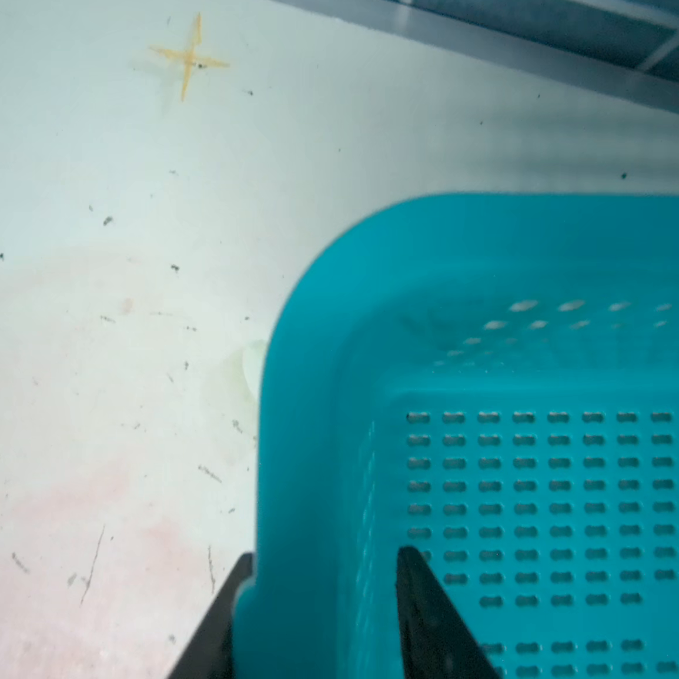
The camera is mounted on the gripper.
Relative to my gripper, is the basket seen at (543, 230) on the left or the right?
right
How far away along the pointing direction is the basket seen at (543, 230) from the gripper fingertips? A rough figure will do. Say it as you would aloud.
one centimetre
